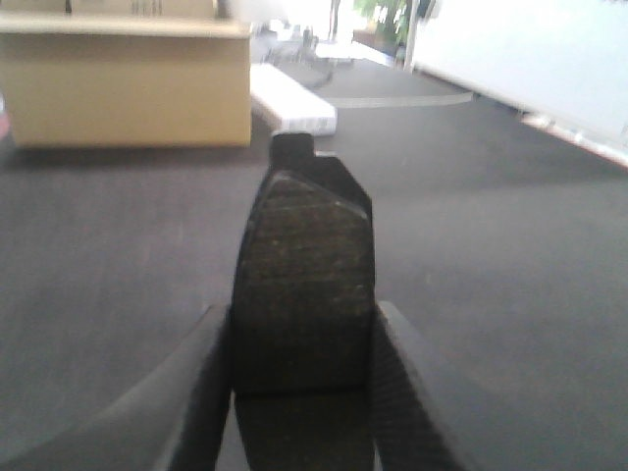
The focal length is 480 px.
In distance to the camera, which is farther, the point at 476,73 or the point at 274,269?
the point at 476,73

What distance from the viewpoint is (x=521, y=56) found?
1368 mm

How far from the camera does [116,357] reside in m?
0.47

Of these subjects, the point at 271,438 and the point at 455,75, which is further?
the point at 455,75

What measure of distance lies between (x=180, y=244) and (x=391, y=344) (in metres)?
0.59

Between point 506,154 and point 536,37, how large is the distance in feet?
1.54

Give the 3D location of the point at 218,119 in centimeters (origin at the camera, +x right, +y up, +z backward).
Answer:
(-17.2, 19.7, -98.9)

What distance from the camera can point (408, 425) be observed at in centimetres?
8.1

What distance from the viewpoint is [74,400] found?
419mm

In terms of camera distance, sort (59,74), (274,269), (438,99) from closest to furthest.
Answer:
(274,269) → (59,74) → (438,99)

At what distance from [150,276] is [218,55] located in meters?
0.51

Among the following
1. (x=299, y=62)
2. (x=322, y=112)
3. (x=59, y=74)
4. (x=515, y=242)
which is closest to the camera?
(x=515, y=242)

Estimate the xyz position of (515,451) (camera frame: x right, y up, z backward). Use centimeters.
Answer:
(2.8, -3.1, -6.4)

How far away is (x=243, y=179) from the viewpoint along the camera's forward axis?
86.7 cm

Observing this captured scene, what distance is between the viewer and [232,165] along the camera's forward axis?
923 millimetres

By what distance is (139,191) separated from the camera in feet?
2.62

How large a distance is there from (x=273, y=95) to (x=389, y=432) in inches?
46.82

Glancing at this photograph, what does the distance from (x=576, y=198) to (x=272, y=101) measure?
690mm

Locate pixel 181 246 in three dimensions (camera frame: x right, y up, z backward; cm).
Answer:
(-16.3, -4.2, -65.1)

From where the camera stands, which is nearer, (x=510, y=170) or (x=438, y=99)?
(x=510, y=170)

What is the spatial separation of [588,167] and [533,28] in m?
0.51

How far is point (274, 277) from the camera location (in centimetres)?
11.7

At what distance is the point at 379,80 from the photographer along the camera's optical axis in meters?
1.70
